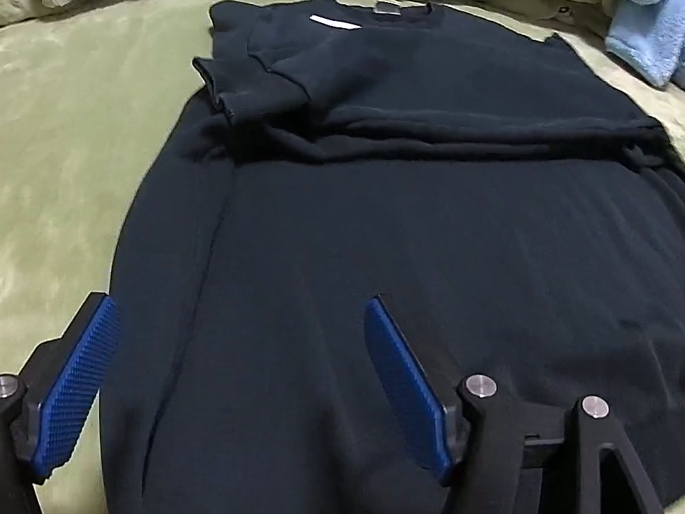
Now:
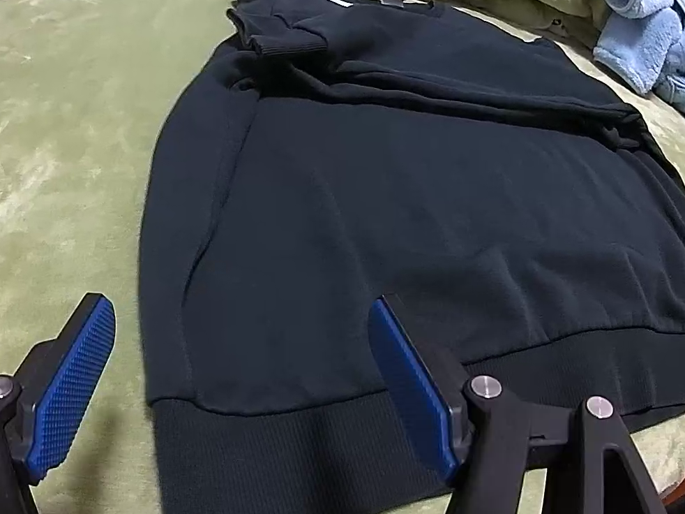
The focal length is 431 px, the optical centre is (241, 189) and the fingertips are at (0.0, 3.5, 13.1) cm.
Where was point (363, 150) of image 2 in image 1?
[353, 232]
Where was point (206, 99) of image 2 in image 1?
[173, 177]
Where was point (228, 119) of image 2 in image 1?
[198, 204]
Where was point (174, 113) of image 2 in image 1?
[138, 200]
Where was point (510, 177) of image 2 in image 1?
[523, 241]
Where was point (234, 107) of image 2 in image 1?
[205, 187]
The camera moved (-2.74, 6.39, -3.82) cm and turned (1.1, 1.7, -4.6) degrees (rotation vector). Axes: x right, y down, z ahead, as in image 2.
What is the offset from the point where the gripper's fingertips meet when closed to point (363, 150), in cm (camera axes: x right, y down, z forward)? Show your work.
In image 1: (353, 232)
Lens distortion: small
Corrected for the turn = (353, 232) rotated by (-1.1, -1.7, 4.6) degrees = (336, 248)
Parallax in y = 248 - 150 = 98 px
Pixels from centre = 248 - 189 = 59 px
Depth = (focal length × move down - pixels from centre × move ahead) / parallax = (431 × 6.39 - 59 × (-3.82)) / 98 = (2754.09 - (-225.38)) / 98 = 2979.47 / 98 = 30.4 cm
Right of the camera ≈ 8.8 cm
Down from the camera ≈ -2.9 cm
From the fingertips = (right, down, depth) - fingertips = (8.8, -2.9, 30.4) - (0.0, 3.5, 13.1) = (8.8, -6.4, 17.3) cm
Between the fingers? no
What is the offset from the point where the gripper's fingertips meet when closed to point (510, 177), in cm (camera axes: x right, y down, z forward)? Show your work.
In image 1: (523, 241)
Lens distortion: too large to triangulate
Estimated depth ≈ 28.6 cm
Right of the camera ≈ 20.7 cm
Down from the camera ≈ -0.9 cm
From the fingertips = (right, down, depth) - fingertips = (20.7, -0.9, 28.6) - (0.0, 3.5, 13.1) = (20.7, -4.4, 15.5) cm
Between the fingers? no
